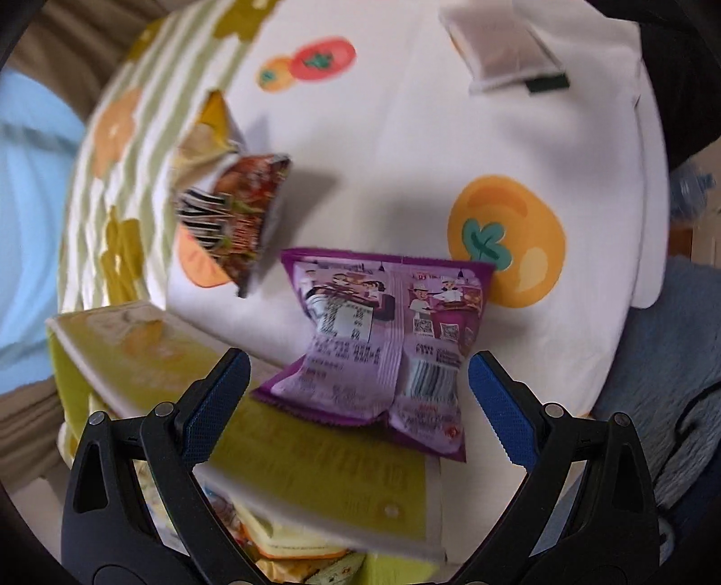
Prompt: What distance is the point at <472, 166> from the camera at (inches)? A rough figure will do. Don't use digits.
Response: seven inches

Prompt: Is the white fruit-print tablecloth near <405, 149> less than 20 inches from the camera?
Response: yep

